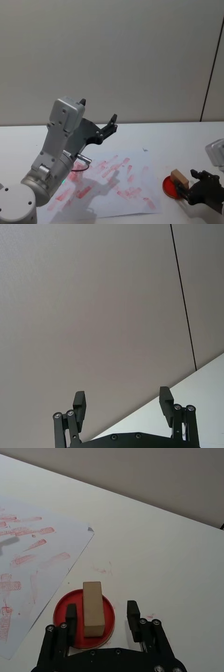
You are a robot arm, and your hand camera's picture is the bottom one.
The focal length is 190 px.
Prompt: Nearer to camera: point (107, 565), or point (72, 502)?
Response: point (107, 565)

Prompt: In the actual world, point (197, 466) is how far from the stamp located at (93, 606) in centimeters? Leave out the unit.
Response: 28.7

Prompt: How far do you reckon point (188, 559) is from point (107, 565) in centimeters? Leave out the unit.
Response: 12.4

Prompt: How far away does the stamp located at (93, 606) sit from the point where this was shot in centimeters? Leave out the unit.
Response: 17.6

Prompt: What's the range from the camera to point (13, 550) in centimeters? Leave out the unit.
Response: 25.1

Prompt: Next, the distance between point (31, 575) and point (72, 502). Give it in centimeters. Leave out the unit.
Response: 16.1

